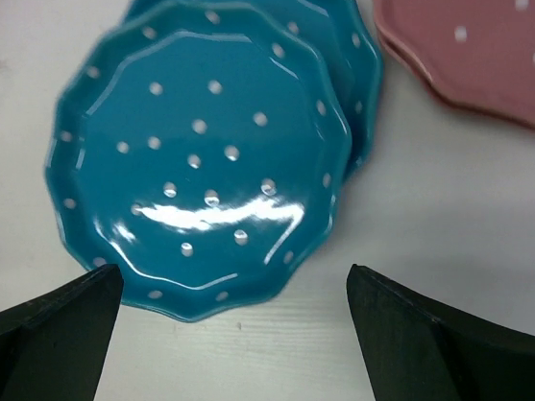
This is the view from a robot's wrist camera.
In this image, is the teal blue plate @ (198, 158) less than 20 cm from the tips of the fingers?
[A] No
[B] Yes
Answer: B
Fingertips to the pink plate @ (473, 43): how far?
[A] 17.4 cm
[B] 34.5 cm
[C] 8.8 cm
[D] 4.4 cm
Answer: A
